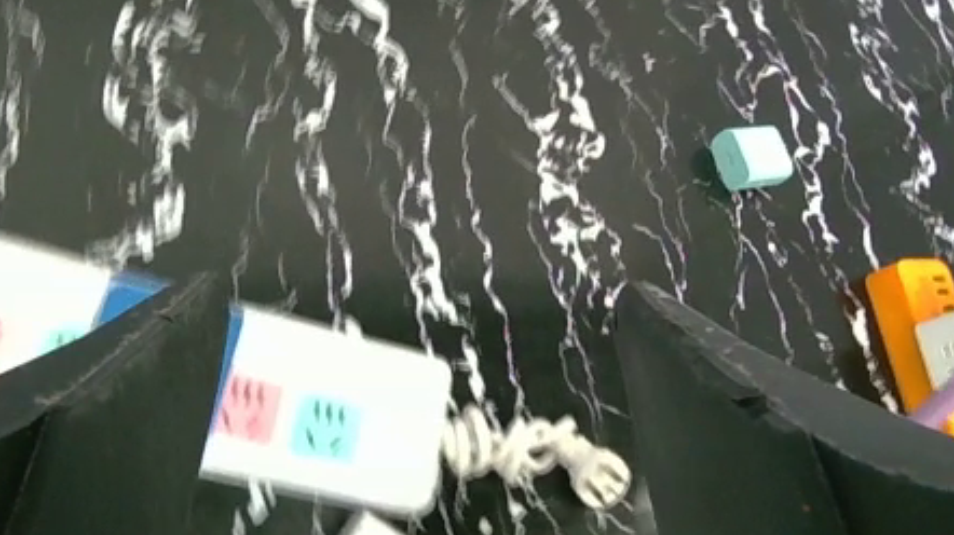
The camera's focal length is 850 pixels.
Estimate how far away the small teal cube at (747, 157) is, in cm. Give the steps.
Real size ≈ 5.1 cm
Endpoints: (716, 168), (784, 146)
Apparent size = √((784 - 716)² + (168 - 146)²) = 71 px
Depth = focal length × real size / apparent size = 850 × 5.1 / 71 = 61.1 cm
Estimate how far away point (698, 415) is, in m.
0.107
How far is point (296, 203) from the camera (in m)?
0.495
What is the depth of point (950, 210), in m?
0.682
